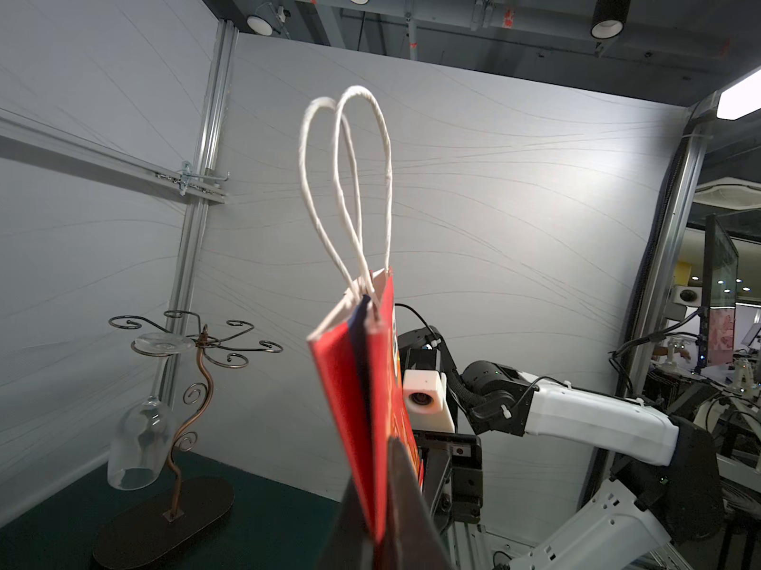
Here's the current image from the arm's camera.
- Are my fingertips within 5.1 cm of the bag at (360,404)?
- yes
